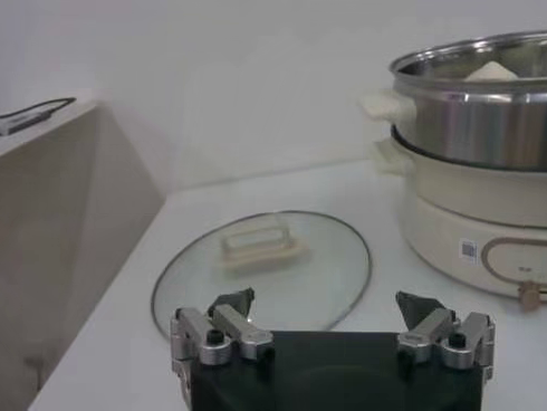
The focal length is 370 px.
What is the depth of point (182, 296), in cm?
45.1
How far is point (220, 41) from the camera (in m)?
0.63
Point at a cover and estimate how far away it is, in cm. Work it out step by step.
Position in the image: (262, 269)
Endpoints: (156, 279), (370, 266)
Size in the image = sqrt((370 - 156)**2 + (279 - 266)**2) = 214 px
True size ~ 28.2 cm
Depth = focal length * true size / size in the image = 370 * 28.2 / 214 = 48.8 cm
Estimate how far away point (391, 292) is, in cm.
41.0
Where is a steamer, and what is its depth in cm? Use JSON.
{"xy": [534, 124], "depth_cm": 27.8}
